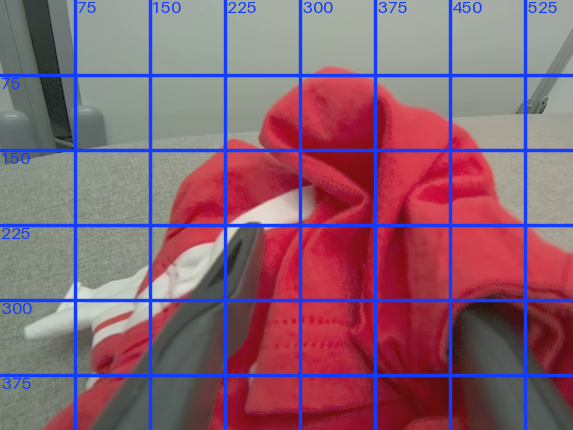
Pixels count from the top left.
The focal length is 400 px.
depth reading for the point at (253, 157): 14.9 centimetres
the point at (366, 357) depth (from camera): 9.2 centimetres
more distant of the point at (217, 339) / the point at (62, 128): The point at (62, 128)
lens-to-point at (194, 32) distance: 55.1 centimetres
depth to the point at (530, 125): 47.8 centimetres
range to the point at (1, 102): 51.6 centimetres
